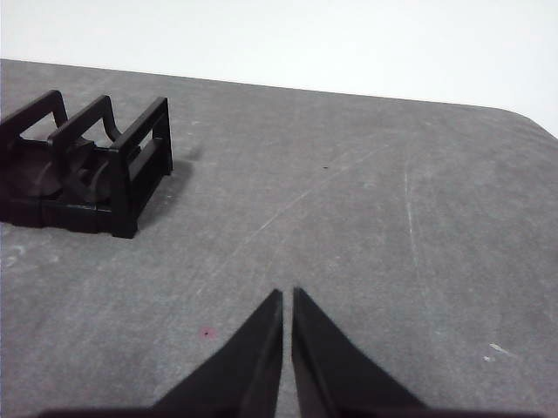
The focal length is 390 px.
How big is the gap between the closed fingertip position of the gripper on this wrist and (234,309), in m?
0.153

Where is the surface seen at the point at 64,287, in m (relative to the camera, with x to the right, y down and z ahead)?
(-0.150, 0.054, 0.268)

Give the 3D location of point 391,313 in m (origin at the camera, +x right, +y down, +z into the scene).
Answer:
(0.074, 0.075, 0.277)

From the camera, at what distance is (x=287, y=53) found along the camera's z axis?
0.663 m

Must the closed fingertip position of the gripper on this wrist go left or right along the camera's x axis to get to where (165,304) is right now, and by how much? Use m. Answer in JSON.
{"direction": "left", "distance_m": 0.082}

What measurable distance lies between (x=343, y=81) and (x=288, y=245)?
44.6 centimetres

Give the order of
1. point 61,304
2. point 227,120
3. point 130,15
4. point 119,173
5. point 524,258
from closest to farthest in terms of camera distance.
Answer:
1. point 61,304
2. point 119,173
3. point 524,258
4. point 227,120
5. point 130,15

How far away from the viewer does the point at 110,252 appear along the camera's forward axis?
0.302m

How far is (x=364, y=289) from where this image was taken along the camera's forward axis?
0.968 ft

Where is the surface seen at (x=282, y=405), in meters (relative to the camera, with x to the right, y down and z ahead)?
(-0.002, 0.108, 0.215)

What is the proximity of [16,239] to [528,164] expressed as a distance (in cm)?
57.3

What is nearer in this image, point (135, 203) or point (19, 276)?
point (19, 276)

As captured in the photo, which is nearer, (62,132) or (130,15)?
(62,132)

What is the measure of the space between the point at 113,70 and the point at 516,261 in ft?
2.150

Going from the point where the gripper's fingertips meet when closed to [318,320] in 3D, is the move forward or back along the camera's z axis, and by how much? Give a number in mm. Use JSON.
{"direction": "back", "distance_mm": 26}

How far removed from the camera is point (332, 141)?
20.43 inches

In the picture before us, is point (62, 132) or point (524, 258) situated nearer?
point (62, 132)

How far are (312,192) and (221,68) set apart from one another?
0.378 meters

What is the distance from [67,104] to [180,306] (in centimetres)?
40.0

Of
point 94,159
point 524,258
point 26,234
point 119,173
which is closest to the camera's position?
point 119,173

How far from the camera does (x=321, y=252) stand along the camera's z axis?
32.7 centimetres

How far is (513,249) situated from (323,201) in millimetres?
178

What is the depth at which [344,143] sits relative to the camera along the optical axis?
1.697 ft

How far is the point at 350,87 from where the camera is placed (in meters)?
0.691

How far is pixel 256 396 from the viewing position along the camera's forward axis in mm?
78

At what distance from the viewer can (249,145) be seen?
0.483 m

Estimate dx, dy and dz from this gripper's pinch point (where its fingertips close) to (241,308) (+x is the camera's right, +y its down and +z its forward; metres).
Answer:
(-0.031, 0.039, 0.145)
